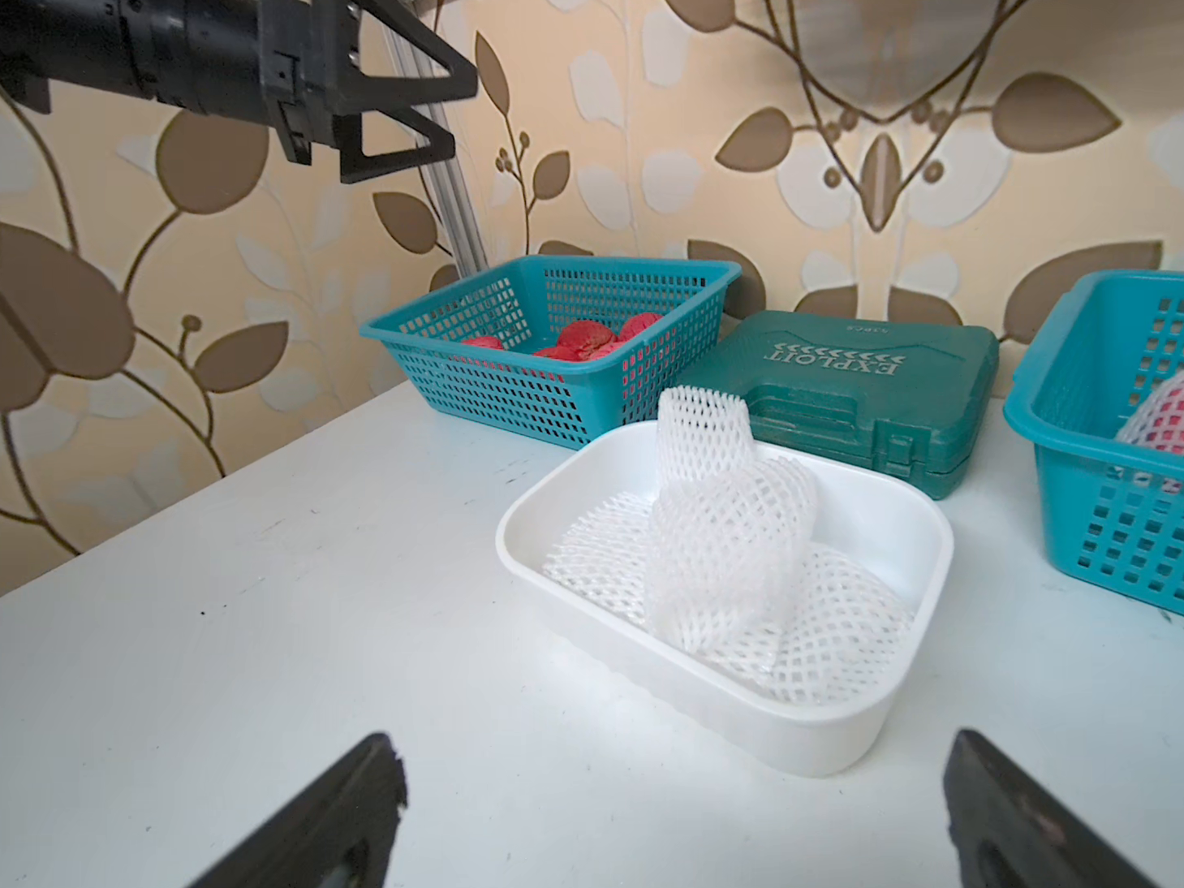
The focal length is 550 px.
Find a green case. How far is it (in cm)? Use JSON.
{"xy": [858, 392], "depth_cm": 43.0}
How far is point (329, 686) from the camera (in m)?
0.342
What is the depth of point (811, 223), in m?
0.550
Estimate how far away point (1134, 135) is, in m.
0.395
